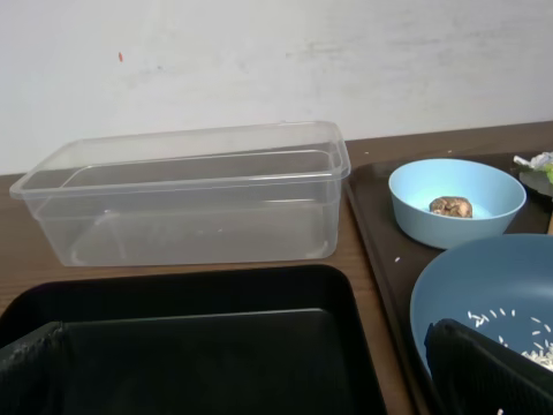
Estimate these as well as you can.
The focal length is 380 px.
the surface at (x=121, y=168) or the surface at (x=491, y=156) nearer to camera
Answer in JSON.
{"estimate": "surface at (x=121, y=168)"}
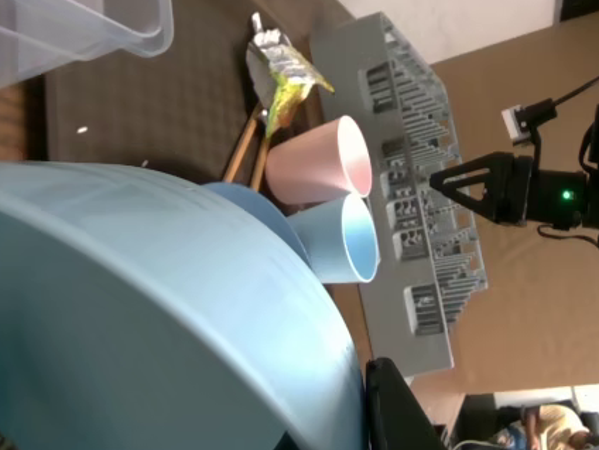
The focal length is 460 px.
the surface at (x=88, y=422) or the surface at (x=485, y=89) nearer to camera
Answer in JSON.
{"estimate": "surface at (x=88, y=422)"}
